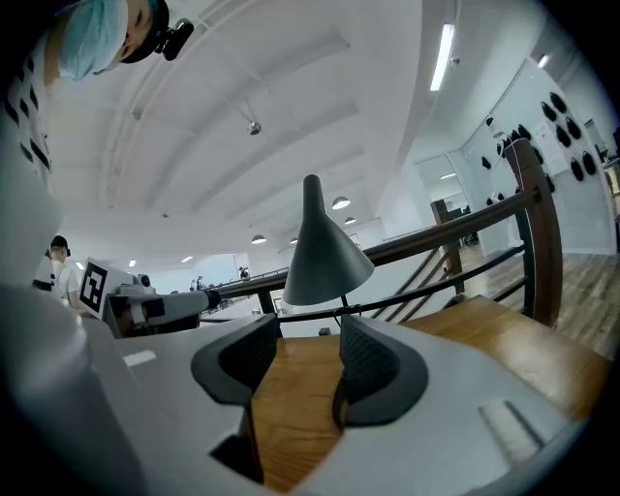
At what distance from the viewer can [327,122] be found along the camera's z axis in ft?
8.89

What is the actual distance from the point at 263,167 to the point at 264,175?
16.17 inches

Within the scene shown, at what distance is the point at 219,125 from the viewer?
2006mm

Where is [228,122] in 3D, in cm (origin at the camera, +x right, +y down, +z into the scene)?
(-144.6, -220.7, 202.4)

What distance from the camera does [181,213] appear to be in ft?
13.00

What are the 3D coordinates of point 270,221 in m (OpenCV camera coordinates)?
(-1.668, -1.002, 6.504)

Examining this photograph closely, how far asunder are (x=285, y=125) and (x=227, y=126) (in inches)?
45.73

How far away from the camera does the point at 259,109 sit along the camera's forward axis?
6.636 ft

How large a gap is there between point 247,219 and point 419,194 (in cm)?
608.1

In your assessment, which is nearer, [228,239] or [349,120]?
[349,120]

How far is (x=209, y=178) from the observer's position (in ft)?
10.75

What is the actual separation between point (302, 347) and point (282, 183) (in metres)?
4.82

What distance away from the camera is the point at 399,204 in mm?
3548

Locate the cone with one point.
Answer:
(325, 257)

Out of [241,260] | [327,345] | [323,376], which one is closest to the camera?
[323,376]

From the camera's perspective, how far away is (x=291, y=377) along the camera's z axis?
0.35 m

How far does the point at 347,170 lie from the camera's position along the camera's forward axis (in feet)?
15.41

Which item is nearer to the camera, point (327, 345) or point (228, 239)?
point (327, 345)
